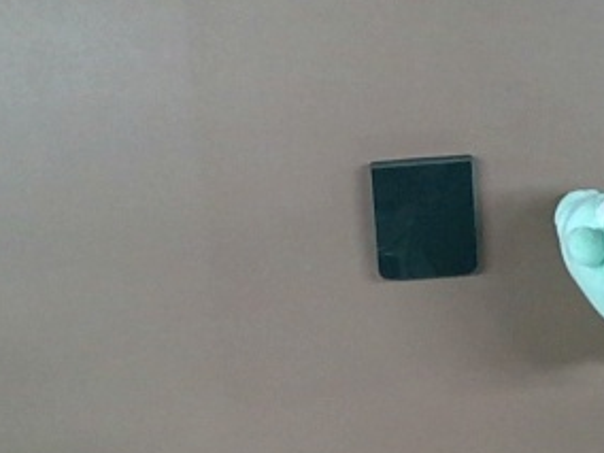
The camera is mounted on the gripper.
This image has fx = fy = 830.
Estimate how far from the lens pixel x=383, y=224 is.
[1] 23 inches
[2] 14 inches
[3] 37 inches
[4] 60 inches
[1]
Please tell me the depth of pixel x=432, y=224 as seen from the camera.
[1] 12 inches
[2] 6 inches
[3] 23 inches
[3]
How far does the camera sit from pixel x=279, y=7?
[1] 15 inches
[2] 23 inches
[2]
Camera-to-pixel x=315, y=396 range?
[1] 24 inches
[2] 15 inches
[1]
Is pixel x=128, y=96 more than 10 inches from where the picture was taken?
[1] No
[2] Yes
[2]
